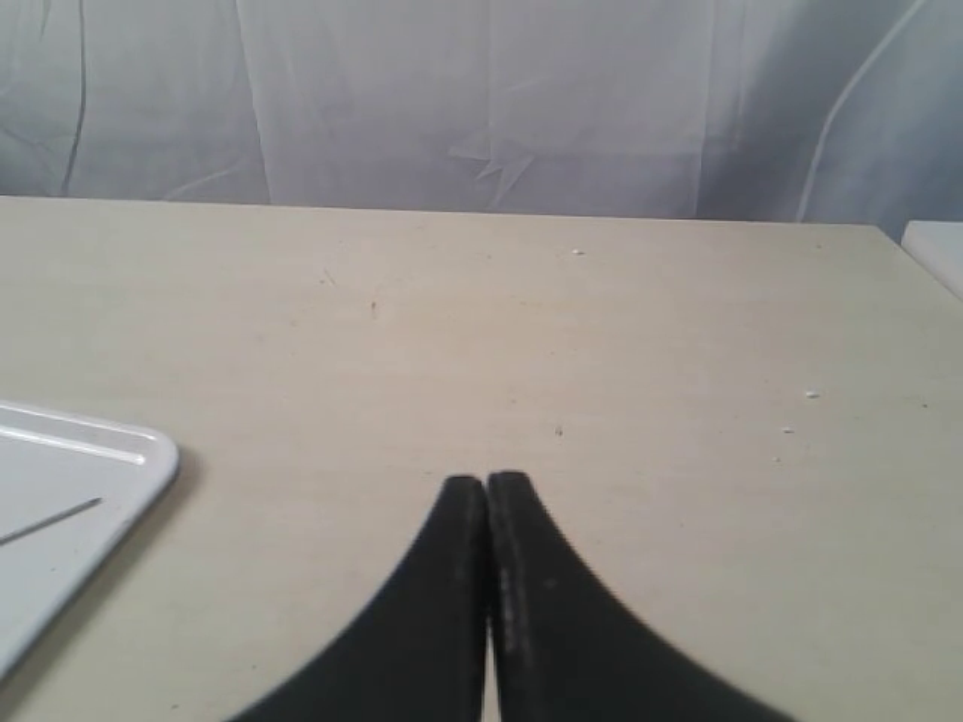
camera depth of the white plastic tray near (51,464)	385 mm
